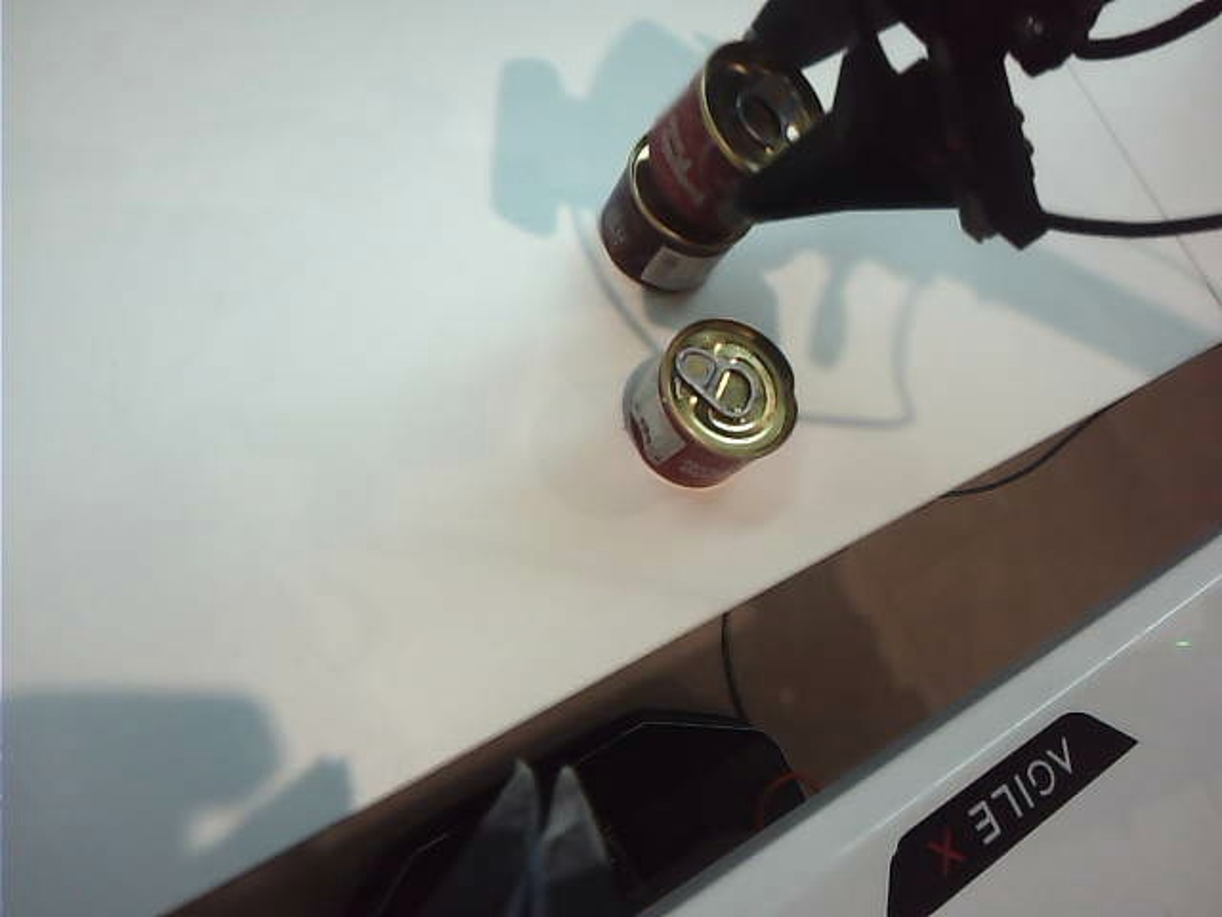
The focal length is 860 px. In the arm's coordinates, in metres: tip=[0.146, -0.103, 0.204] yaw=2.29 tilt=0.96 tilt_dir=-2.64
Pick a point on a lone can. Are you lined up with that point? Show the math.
Lone can: at (707, 405)
Spot straight below the gripper: (404, 829)
Offset right in the picture ≈ 0.082 m
Offset up in the picture ≈ 0.137 m
Picture right, in the arm's axes = (cos(yaw), sin(yaw)) = (cos(2.29), sin(2.29)) = (-0.659, 0.752)
Picture up, in the arm's axes = (-sin(yaw), cos(yaw)) = (-0.752, -0.659)
Move = offset right * picture right + offset up * picture up = 0.082 * (-0.659, 0.752) + 0.137 * (-0.752, -0.659) = (-0.157, -0.029) m
Goal = tip + move = (0.146, -0.103) + (-0.157, -0.029) = (-0.011, -0.132) m
Length of the move = sqrt((-0.157)^2 + (-0.029)^2) = 0.160 m
Lined up (within 0.02 m)? 0.160 >= 0.02, so no
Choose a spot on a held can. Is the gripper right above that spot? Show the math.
Held can: at (711, 134)
Spot straight below the gripper: (404, 829)
Offset right in the picture ≈ 0.064 m
Offset up in the picture ≈ 0.208 m
Picture right, in the arm's axes = (cos(yaw), sin(yaw)) = (cos(2.29), sin(2.29)) = (-0.659, 0.752)
Picture up, in the arm's axes = (-sin(yaw), cos(yaw)) = (-0.752, -0.659)
Move = offset right * picture right + offset up * picture up = 0.064 * (-0.659, 0.752) + 0.208 * (-0.752, -0.659) = (-0.199, -0.089) m
Goal = tip + move = (0.146, -0.103) + (-0.199, -0.089) = (-0.053, -0.192) m
Length of the move = sqrt((-0.199)^2 + (-0.089)^2) = 0.218 m
Lined up (within 0.02 m)? 0.218 >= 0.02, so no
